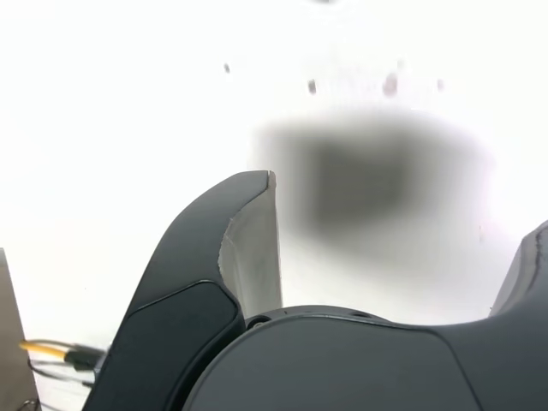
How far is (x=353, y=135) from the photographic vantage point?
231 millimetres

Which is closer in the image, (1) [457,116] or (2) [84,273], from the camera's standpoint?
(1) [457,116]

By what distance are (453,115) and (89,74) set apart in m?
0.251

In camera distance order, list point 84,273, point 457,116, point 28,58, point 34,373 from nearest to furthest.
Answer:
point 457,116 → point 28,58 → point 84,273 → point 34,373

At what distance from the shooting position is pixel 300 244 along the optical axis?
27.9 cm

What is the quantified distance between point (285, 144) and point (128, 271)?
20.0 cm

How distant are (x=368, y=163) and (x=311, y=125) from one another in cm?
4.9

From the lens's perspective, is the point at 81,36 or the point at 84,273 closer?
the point at 81,36

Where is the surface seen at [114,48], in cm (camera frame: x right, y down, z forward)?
(-10.7, -10.7, 22.6)

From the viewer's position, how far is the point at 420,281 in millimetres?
279

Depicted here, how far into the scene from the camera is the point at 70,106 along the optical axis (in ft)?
0.820

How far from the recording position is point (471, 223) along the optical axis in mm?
248

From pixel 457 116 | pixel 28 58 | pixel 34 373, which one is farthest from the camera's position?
pixel 34 373

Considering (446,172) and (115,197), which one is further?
(115,197)

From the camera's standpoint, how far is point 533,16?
0.185 m

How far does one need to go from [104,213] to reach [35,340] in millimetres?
229

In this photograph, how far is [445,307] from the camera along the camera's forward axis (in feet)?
0.947

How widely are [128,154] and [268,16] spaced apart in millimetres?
146

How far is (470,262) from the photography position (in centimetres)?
26.5

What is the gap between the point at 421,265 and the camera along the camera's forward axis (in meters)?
0.272

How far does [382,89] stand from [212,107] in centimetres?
11.5

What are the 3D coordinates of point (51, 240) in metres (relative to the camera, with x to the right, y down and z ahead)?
(-0.210, 0.033, 0.316)

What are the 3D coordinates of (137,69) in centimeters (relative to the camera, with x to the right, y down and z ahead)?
(-9.3, -9.4, 23.0)
